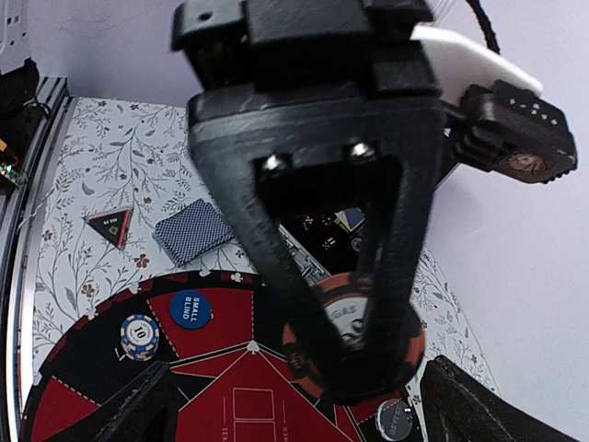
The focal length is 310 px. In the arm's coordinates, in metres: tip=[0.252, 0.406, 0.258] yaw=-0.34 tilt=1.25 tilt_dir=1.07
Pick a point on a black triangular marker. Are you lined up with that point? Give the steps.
Black triangular marker: at (111, 225)
Where the gripper would land if lowered straight down: (300, 379)
Offset right in the picture ≈ -0.143 m
Offset up in the picture ≈ 0.213 m
Picture right, in the arm's axes = (cos(yaw), sin(yaw)) = (cos(-0.34), sin(-0.34)) = (0.943, -0.333)
Picture up, in the arm's axes = (-sin(yaw), cos(yaw)) = (0.333, 0.943)
Move = offset right * picture right + offset up * picture up = -0.143 * (0.943, -0.333) + 0.213 * (0.333, 0.943) = (-0.064, 0.248) m
Goal = tip + move = (0.252, 0.406) + (-0.064, 0.248) = (0.188, 0.654) m
Distance to move = sqrt((-0.064)^2 + 0.248^2) = 0.256 m
Lined up (within 0.02 m)? 0.256 >= 0.02, so no
